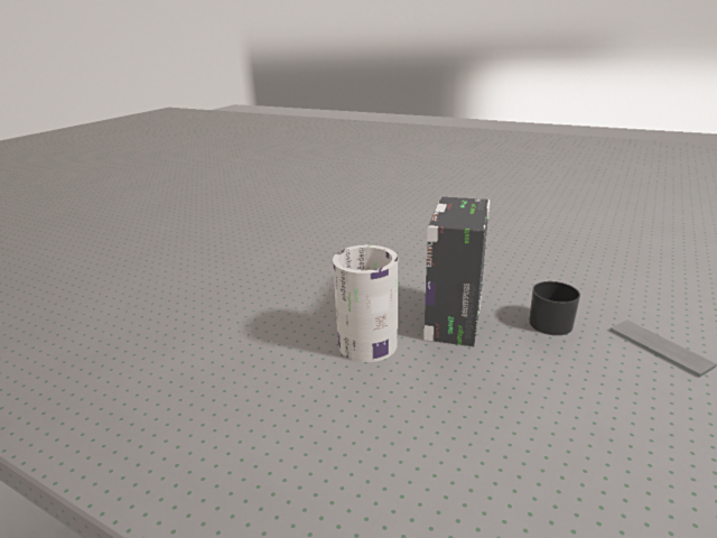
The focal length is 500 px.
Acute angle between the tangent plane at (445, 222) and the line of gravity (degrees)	88
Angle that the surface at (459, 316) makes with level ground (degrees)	90
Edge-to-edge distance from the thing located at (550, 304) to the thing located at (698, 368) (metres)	0.029
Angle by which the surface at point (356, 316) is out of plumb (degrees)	0
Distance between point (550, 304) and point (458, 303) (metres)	0.081
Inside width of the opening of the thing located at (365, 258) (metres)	0.042
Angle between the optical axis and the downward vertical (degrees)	63
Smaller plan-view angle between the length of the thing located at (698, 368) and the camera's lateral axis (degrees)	60
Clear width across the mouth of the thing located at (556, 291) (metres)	0.036
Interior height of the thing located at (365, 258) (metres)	0.076
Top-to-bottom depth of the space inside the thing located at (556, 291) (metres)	0.029
